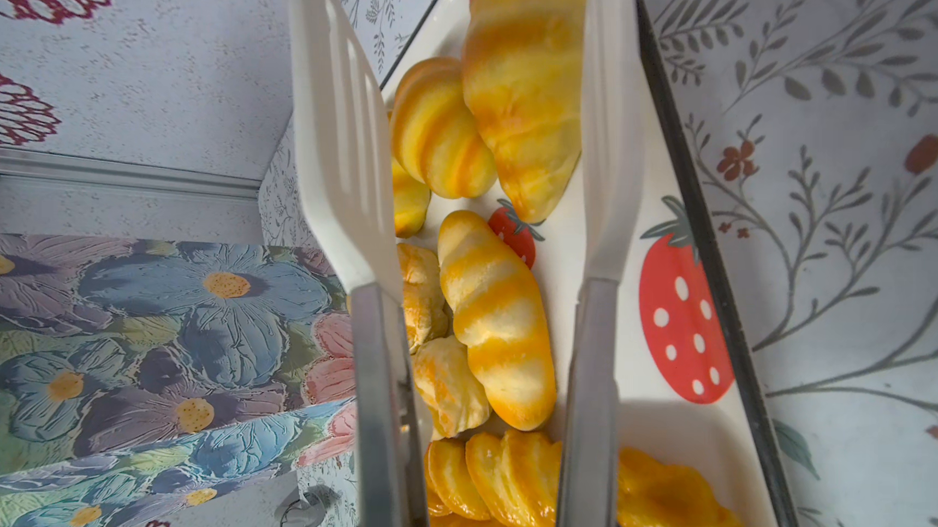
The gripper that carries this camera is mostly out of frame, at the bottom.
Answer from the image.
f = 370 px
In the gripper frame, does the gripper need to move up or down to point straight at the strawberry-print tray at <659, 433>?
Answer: Down
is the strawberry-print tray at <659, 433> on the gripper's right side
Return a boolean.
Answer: True
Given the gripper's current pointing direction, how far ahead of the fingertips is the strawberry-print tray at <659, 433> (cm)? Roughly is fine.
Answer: 6 cm
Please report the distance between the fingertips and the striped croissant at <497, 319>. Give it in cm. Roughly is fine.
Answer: 11 cm
